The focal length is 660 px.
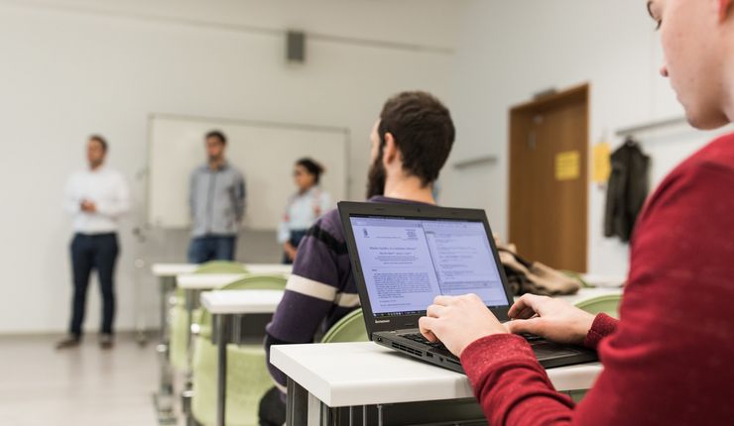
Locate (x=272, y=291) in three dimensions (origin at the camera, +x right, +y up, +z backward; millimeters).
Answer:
(-297, -247, -2066)

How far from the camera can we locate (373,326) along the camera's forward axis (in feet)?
3.03

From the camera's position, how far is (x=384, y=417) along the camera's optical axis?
879 mm

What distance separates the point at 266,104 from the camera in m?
6.13

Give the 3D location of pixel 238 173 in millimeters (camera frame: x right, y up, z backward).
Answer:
(-1092, 333, -5605)

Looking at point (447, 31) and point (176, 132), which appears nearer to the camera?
point (176, 132)

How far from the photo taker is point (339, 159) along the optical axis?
6113 mm

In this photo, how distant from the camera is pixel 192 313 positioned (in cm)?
267

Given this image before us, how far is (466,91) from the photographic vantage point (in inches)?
255

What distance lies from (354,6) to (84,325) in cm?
383

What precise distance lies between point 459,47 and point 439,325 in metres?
6.28

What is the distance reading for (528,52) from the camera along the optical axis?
5.46m

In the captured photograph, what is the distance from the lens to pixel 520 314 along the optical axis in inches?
37.0

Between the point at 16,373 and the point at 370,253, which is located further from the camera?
the point at 16,373

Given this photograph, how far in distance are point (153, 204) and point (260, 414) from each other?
166 inches

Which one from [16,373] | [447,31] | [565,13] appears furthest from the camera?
[447,31]

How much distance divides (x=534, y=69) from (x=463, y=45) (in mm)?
1392

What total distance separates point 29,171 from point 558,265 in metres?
4.38

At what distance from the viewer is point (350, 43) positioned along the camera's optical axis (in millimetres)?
6426

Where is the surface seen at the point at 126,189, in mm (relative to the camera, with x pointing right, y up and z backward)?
(-1916, 186, -5254)

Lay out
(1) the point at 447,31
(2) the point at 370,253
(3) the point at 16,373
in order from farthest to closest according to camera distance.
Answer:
(1) the point at 447,31, (3) the point at 16,373, (2) the point at 370,253

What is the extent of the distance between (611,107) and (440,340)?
13.7 ft
